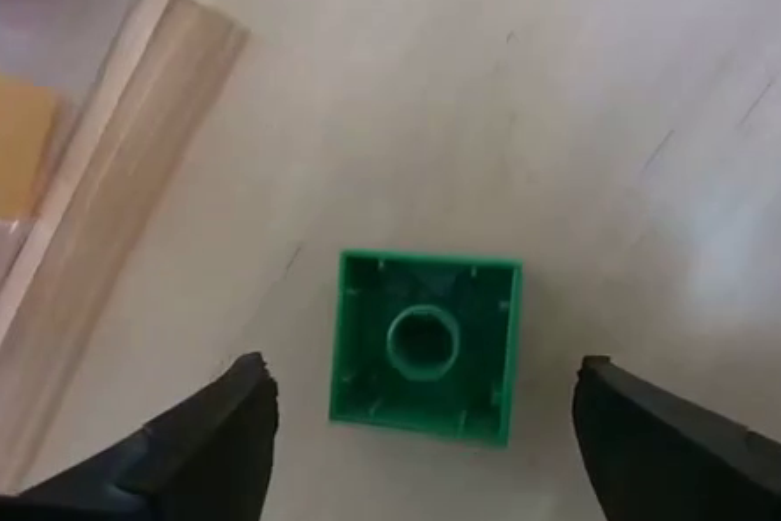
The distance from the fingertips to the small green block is 1.2 cm.
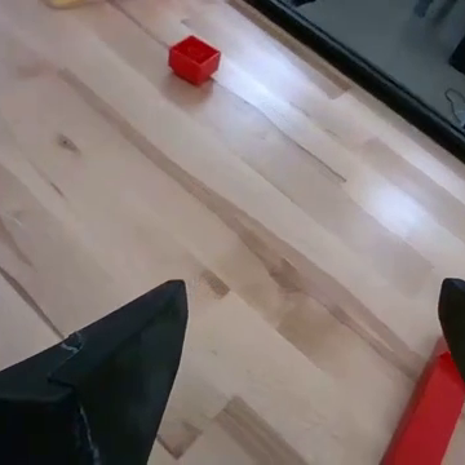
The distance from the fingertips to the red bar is 17.0 cm.
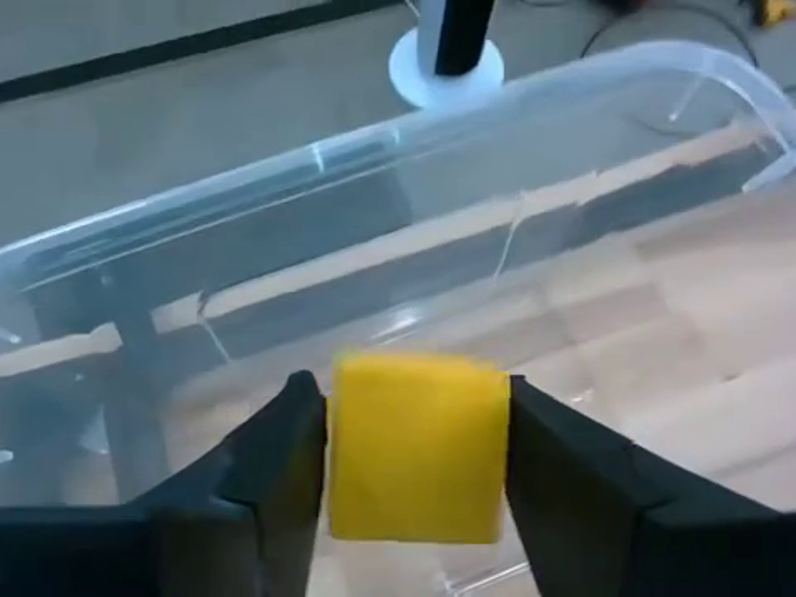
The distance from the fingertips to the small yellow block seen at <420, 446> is 2.2 cm.
